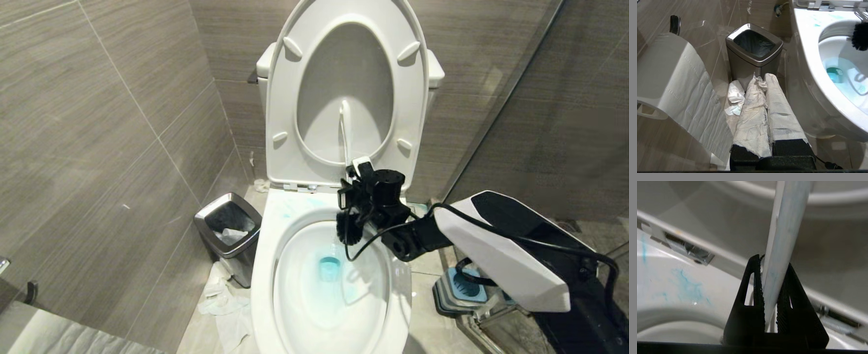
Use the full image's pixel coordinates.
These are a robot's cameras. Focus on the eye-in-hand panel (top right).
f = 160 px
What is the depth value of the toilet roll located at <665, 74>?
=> 7.6 in
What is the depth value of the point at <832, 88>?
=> 16.5 in
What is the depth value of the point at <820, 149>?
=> 30.8 in
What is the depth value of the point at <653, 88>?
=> 7.1 in
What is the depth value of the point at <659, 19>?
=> 11.6 in
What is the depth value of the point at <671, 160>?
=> 15.0 in
